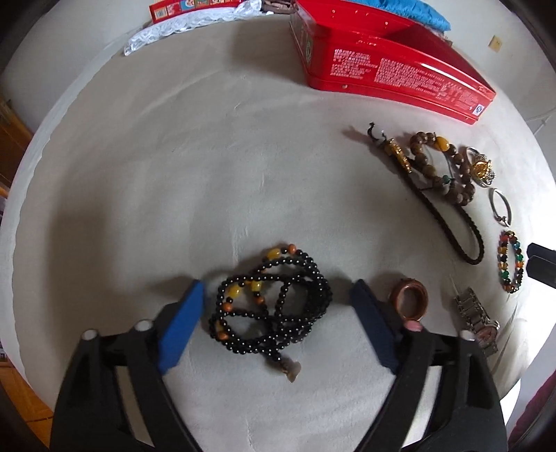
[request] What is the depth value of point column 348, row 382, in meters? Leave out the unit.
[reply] 0.095
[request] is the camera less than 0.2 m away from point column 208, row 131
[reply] Yes
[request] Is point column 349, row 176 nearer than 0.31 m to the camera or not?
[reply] Yes
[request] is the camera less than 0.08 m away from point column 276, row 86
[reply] No
